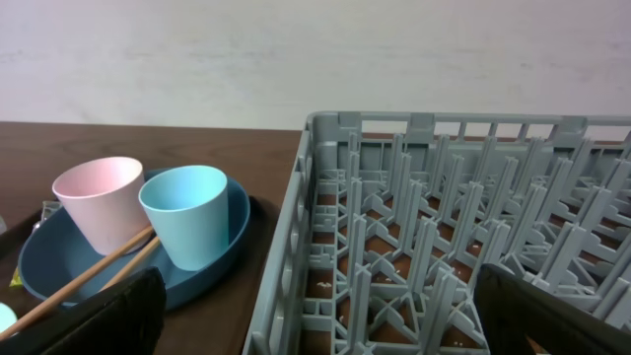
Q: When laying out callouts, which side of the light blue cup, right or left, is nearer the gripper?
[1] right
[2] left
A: [1]
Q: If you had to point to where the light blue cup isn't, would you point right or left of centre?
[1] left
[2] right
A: [2]
